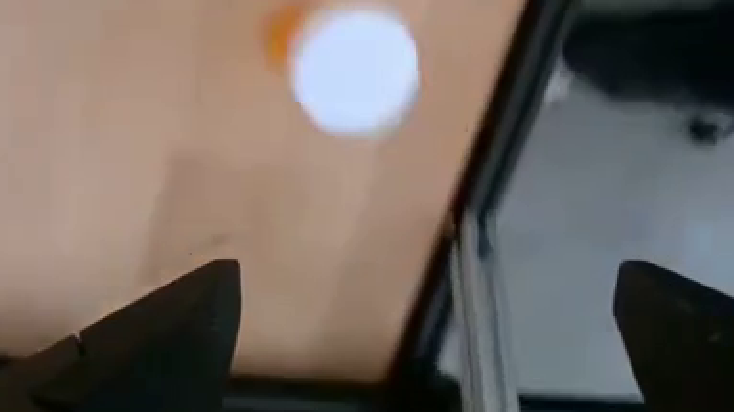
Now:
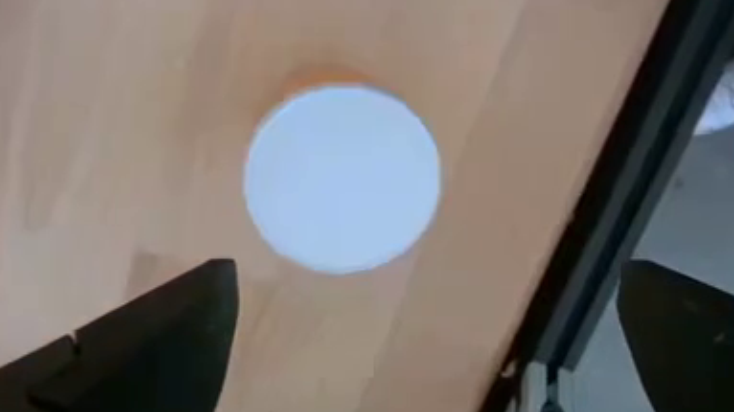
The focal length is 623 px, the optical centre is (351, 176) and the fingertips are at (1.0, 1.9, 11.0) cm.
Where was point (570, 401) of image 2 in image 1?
[496, 240]
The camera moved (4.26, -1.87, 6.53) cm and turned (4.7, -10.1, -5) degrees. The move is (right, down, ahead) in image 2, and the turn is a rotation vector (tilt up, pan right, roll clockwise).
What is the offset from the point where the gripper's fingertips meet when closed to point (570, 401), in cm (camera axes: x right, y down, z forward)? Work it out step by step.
Match in image 1: (496, 240)
Lens distortion: small
Corrected for the turn = (496, 240) rotated by (-4.7, 10.1, 5) degrees = (612, 316)
Shift in y = 316 - 401 = -85 px
Pixels from centre = 316 - 176 = 140 px
Depth = (focal length · move down - pixels from centre · move ahead) / shift = (623 · (-1.87) - 140 · 6.53) / (-85) = (-1165.01 - 914.2) / (-85) = -2079.21 / (-85) = 24.5 cm
Right of the camera = (x - centre x) · depth / focal length = (570 - 351) · 24.5 / 623 = 8.6 cm
Down from the camera = (y - centre y) · depth / focal length = (401 - 176) · 24.5 / 623 = 8.8 cm
Offset = (right, down, depth) - fingertips = (8.6, 8.8, 24.5) - (1.0, 1.9, 11.0) = (7.6, 6.9, 13.5) cm
Would closing now pinch that exact spot? no
